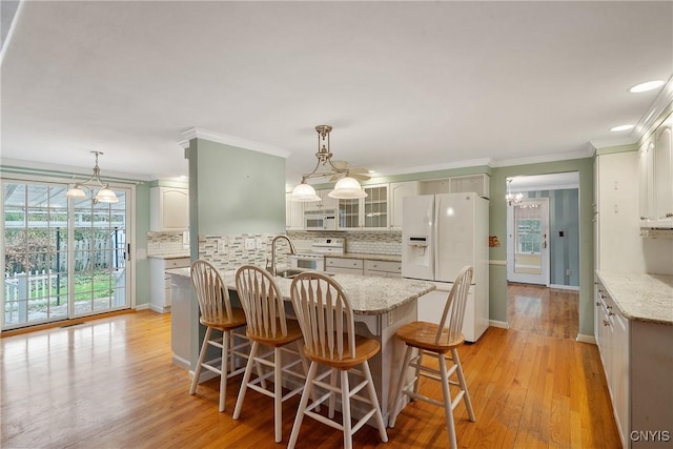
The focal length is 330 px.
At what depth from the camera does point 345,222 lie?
546 cm

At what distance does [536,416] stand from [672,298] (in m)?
1.16

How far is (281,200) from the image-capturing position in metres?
3.71

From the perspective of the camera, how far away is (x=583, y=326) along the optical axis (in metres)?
3.76

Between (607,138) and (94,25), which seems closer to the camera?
(94,25)

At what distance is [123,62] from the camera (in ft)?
5.66

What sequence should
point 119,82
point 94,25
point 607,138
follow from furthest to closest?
1. point 607,138
2. point 119,82
3. point 94,25

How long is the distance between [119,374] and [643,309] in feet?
13.0

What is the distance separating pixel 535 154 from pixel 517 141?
2.50 feet

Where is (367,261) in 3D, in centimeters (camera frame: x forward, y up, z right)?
(486, -55, 46)

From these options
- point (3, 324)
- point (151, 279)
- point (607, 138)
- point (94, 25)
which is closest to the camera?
point (94, 25)

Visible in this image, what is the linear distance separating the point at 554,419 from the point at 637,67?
2275 millimetres

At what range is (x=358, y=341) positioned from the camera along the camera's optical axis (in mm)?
2049

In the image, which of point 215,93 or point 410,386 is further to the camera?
point 410,386

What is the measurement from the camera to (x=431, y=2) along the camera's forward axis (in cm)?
127

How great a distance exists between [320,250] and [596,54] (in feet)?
14.9

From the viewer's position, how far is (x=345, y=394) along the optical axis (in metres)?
1.82

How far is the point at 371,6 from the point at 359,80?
2.12ft

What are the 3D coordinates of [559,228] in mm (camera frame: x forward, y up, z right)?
(6945, -89, 4746)

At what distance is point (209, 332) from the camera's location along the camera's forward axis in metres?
2.64

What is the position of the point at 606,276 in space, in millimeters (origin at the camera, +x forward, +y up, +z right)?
(2914, -459, 2404)

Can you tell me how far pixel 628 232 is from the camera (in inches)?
124
